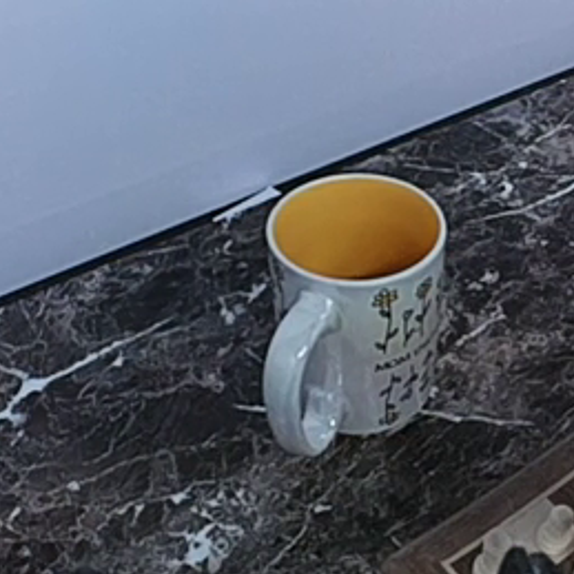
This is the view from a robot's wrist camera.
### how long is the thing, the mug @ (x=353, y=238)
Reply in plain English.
End to end, the mug @ (x=353, y=238) spans about 139 millimeters.

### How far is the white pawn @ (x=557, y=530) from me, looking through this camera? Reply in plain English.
In camera coordinates, the white pawn @ (x=557, y=530) has a depth of 314 millimeters.

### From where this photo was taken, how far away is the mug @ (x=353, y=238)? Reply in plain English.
The estimated depth of the mug @ (x=353, y=238) from the camera is 409 millimeters.

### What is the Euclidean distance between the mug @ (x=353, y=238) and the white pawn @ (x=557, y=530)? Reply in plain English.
The 3D distance between the mug @ (x=353, y=238) and the white pawn @ (x=557, y=530) comes to 185 millimeters.

